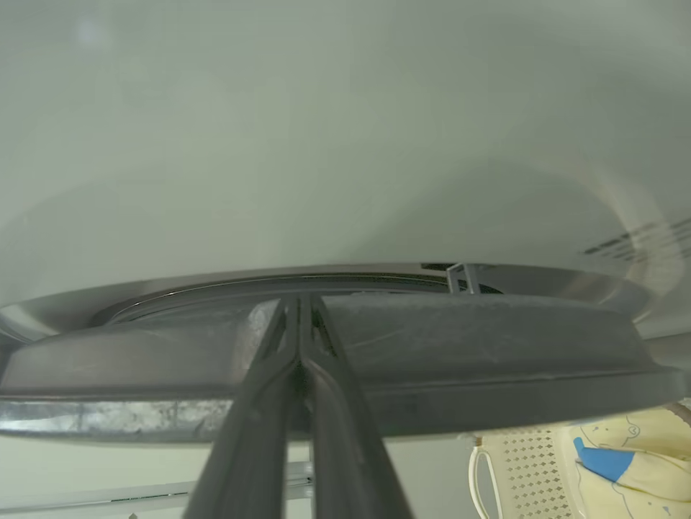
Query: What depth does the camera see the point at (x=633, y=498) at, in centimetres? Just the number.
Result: 38.8
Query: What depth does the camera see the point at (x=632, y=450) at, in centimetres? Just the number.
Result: 42.0
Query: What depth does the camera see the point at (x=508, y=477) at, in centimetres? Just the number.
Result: 53.4
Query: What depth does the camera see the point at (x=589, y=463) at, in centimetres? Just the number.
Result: 42.4
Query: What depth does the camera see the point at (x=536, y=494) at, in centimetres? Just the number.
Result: 54.0
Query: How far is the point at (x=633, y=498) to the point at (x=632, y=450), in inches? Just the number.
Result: 2.0
